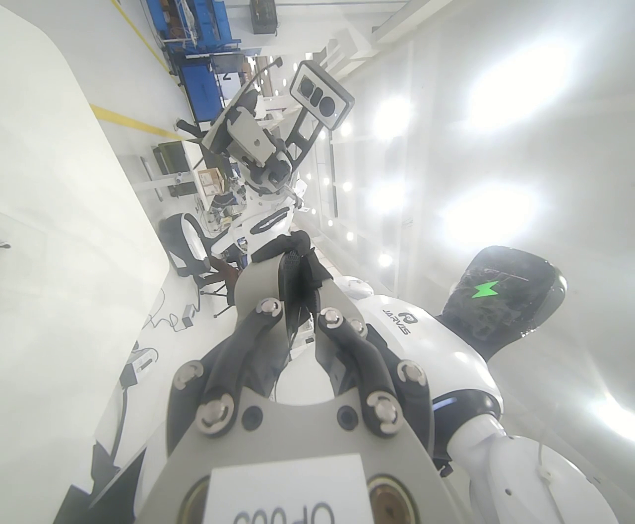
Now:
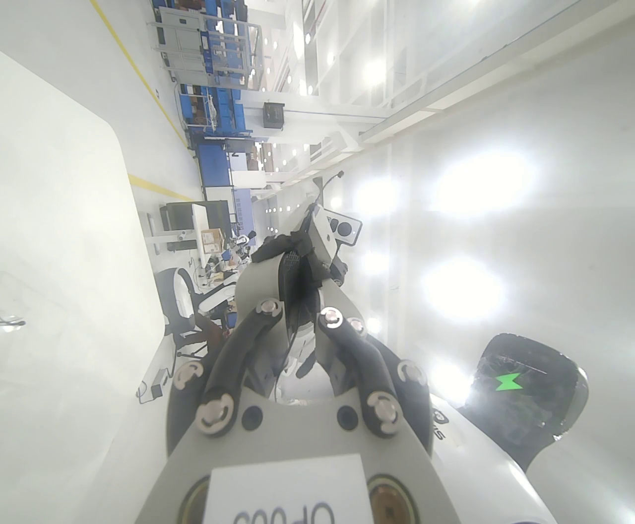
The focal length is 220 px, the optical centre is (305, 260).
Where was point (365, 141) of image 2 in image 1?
[380, 40]
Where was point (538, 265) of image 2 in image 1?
[570, 184]
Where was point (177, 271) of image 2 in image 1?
[184, 216]
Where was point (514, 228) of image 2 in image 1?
[551, 141]
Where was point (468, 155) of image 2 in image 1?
[510, 45]
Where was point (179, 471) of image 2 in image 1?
on the gripper
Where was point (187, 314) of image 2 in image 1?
[201, 257]
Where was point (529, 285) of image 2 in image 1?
[554, 208]
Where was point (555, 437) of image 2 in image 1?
[522, 334]
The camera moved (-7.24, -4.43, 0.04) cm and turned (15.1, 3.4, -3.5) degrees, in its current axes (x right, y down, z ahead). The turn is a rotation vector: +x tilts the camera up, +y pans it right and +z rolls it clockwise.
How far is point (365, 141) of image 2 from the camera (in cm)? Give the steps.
In image 1: (380, 40)
Lens distortion: small
Without the rotation = (380, 40) rotated by (-15.1, -3.4, 3.5) degrees = (363, 139)
Parallax in x = 363 − 365 = -2 px, too small to triangulate
Estimated depth ≈ 548.3 cm
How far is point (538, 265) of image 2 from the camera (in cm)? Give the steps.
In image 1: (570, 184)
Lens distortion: small
Without the rotation = (570, 184) rotated by (-15.1, -3.4, 3.5) degrees = (532, 261)
Parallax in x = 532 − 538 = -6 px, too small to triangulate
Estimated depth ≈ 311.6 cm
